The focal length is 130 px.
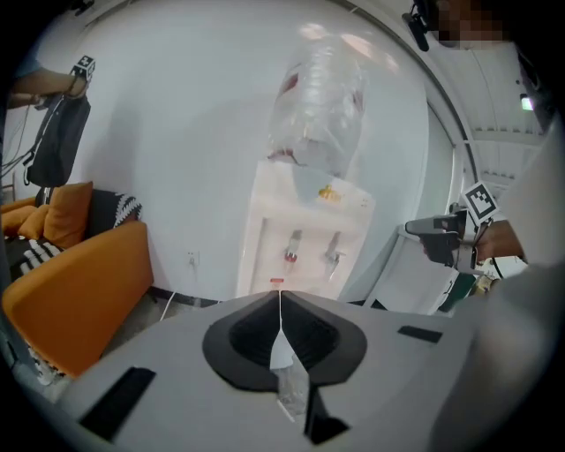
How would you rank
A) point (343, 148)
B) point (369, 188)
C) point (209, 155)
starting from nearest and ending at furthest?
point (209, 155), point (343, 148), point (369, 188)

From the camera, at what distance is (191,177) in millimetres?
504

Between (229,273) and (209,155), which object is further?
(229,273)

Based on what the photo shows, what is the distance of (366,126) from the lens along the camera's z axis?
563 millimetres

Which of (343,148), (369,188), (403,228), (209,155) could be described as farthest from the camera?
(403,228)

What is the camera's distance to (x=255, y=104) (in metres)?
0.46

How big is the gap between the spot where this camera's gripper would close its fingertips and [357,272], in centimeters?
95.8

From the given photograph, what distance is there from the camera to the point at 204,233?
585 mm

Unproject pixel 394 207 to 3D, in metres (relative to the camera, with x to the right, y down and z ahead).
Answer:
(0.779, -0.122, 0.749)

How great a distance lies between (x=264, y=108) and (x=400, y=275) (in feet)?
4.43

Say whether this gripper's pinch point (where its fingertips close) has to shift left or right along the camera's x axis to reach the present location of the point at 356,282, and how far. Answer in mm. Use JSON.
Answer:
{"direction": "right", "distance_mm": 556}

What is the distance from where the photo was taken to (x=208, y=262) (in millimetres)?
631

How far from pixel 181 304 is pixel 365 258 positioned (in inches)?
50.59

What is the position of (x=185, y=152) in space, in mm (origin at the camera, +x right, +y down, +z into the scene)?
(-414, -321, 465)

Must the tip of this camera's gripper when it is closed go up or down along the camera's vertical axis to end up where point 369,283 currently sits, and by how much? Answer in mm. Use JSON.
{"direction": "down", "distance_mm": 423}

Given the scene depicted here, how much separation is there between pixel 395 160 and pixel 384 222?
1.395 ft

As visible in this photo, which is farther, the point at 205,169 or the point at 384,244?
the point at 384,244

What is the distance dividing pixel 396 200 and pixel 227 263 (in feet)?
3.74

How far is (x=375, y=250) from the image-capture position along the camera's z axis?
817 millimetres

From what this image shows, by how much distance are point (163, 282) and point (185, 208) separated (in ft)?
1.67

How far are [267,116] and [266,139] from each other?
114 millimetres

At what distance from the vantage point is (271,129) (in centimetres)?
50.5

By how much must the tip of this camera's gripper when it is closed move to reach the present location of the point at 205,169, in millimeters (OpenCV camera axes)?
(-334, -299, 396)

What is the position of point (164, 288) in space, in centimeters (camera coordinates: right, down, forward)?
(-72.9, 39.4, 63.2)

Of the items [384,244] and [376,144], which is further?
[384,244]

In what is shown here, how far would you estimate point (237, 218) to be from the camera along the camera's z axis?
59.3 cm

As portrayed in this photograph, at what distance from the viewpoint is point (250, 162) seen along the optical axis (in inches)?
21.03
